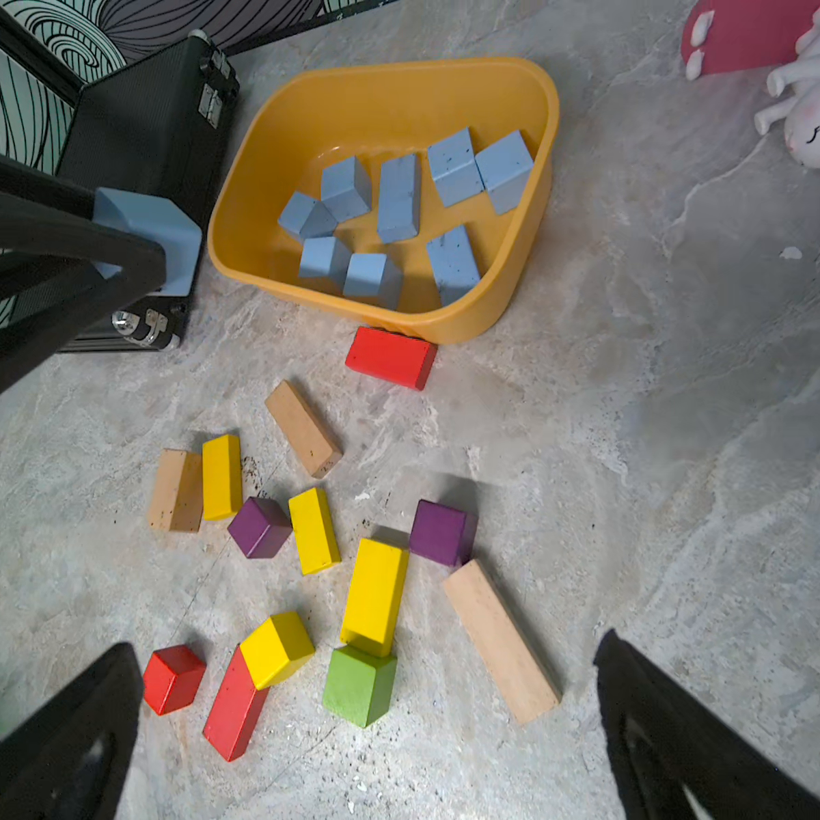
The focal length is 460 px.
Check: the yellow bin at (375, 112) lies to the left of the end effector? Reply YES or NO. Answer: NO.
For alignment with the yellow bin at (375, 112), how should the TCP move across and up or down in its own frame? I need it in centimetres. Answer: 1.0 cm to the right and 11.8 cm up.
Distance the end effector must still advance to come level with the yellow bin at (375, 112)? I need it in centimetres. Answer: 35.1 cm.
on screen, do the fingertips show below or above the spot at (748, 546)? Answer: Below.
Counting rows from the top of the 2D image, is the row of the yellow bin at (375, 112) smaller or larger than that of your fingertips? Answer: Smaller.
